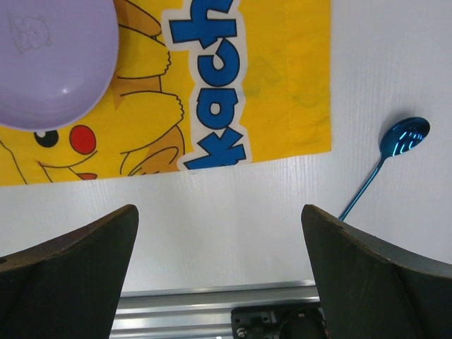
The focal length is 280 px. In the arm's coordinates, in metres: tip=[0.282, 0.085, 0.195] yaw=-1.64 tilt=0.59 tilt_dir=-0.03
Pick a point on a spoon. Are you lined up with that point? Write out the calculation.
Spoon: at (405, 134)
Going straight down, the gripper lands at: (224, 146)
Error right in the image: about 0.195 m
Error up in the image: about 0.020 m
Image right, in the arm's axes = (cos(yaw), sin(yaw)) = (cos(-1.64), sin(-1.64)) = (-0.069, -0.998)
Image up, in the arm's axes = (-sin(yaw), cos(yaw)) = (0.998, -0.069)
Move = error right * image right + error up * image up = 0.195 * (-0.069, -0.998) + 0.020 * (0.998, -0.069) = (0.007, -0.196) m
Goal = tip + move = (0.282, 0.085) + (0.007, -0.196) = (0.289, -0.111) m
Length of the move = sqrt(0.007^2 + (-0.196)^2) = 0.196 m
Lined up (within 0.02 m)? 0.196 >= 0.02, so no
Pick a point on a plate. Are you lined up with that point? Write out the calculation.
Plate: at (60, 44)
Going straight down, the gripper lands at: (224, 146)
Error right in the image: about -0.171 m
Error up in the image: about 0.108 m
Image right, in the arm's axes = (cos(yaw), sin(yaw)) = (cos(-1.64), sin(-1.64)) = (-0.069, -0.998)
Image up, in the arm's axes = (-sin(yaw), cos(yaw)) = (0.998, -0.069)
Move = error right * image right + error up * image up = -0.171 * (-0.069, -0.998) + 0.108 * (0.998, -0.069) = (0.120, 0.163) m
Goal = tip + move = (0.282, 0.085) + (0.120, 0.163) = (0.402, 0.248) m
Length of the move = sqrt(0.120^2 + 0.163^2) = 0.202 m
Lined up (within 0.02 m)? 0.202 >= 0.02, so no
